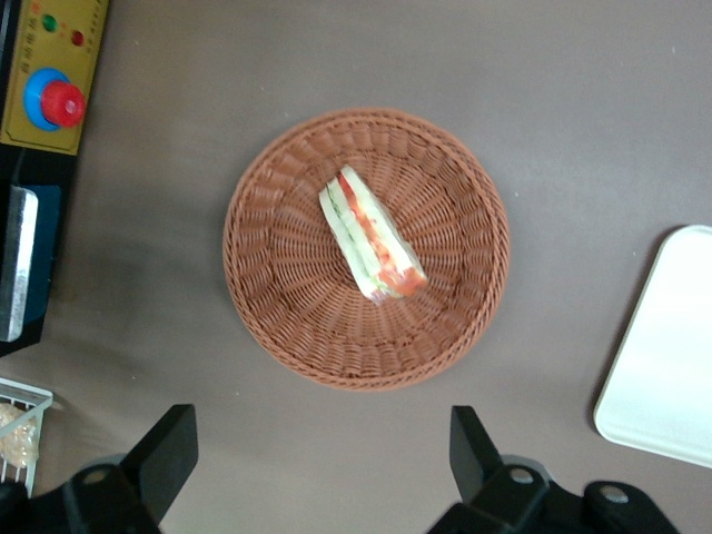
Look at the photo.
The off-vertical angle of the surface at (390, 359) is 31 deg.
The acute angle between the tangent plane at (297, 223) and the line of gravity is 87 deg.
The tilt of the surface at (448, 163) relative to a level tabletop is 63 deg.
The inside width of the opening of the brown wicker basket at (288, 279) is 27.5 centimetres.
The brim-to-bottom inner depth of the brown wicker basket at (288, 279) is 4.4 centimetres.
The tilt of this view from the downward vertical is 11 deg.
